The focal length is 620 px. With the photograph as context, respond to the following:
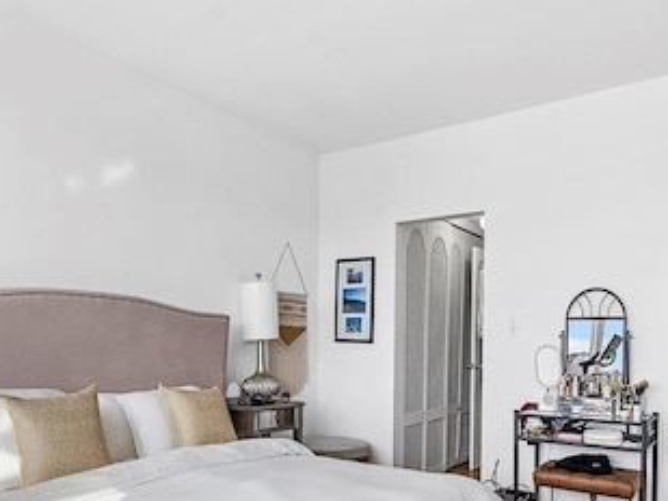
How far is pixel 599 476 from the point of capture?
3.30m

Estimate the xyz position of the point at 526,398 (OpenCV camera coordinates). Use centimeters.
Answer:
(128, 100, 402)

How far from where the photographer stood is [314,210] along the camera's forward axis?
5249 mm

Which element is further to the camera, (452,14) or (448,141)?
(448,141)

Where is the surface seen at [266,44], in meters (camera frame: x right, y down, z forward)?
(-0.36, -1.07, 3.48)

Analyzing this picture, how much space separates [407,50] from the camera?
3.54 metres

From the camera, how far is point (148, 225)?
3803 mm

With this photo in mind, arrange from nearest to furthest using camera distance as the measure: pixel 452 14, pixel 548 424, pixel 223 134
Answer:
pixel 452 14, pixel 548 424, pixel 223 134

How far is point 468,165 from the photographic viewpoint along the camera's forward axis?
179 inches

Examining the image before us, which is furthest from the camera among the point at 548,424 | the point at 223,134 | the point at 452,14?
the point at 223,134

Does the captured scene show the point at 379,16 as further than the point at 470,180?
No

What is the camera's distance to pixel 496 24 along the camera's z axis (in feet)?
10.7

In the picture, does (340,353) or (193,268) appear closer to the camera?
(193,268)

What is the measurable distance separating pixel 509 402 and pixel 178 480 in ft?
8.23

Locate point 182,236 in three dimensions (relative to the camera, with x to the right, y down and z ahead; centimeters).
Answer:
(-98, -7, 402)

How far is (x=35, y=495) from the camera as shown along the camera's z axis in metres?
2.06

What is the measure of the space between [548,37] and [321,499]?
261 centimetres

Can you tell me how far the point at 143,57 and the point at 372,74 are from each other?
131 centimetres

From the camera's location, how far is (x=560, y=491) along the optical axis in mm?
3831

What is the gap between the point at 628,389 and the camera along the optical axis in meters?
3.53

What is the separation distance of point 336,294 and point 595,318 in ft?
6.65

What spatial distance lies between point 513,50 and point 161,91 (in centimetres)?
208

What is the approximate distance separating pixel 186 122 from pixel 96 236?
1037 millimetres
